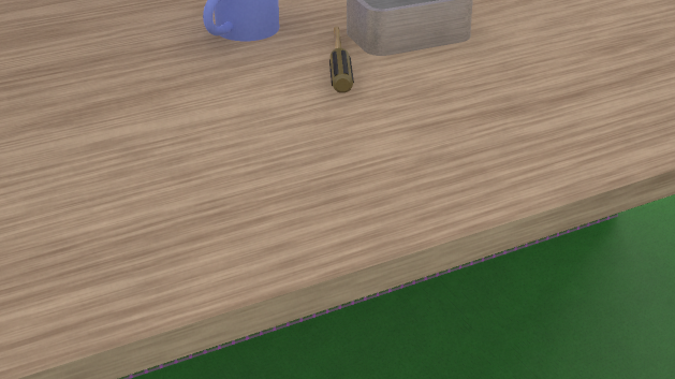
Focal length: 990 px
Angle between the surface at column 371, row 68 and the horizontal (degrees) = 0°
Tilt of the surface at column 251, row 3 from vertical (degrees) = 0°
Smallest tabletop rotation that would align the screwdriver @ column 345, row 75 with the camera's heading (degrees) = 2°
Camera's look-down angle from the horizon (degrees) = 32°
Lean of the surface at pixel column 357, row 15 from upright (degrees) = 0°
